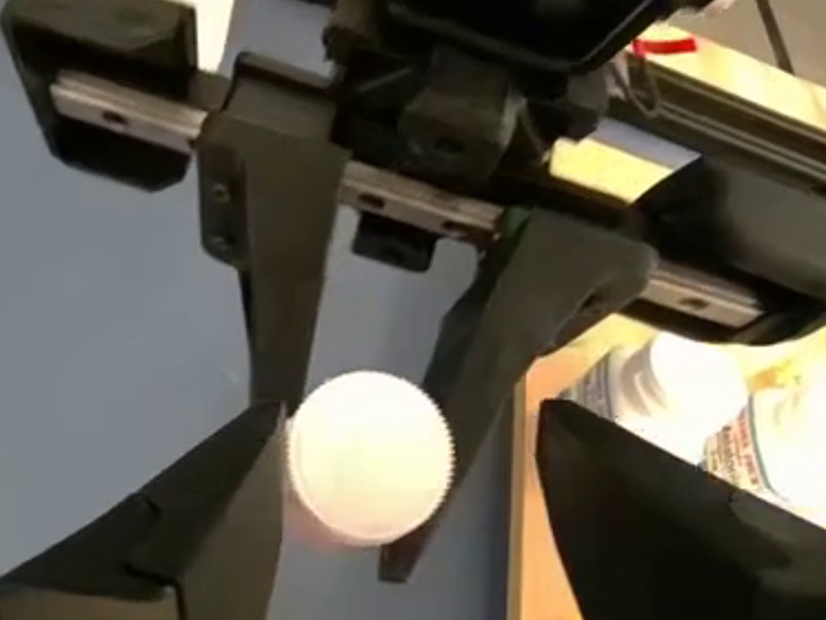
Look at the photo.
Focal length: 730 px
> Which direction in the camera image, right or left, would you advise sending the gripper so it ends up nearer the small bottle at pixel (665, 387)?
Right.
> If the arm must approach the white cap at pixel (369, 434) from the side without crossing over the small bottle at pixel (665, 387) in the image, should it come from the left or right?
Left.
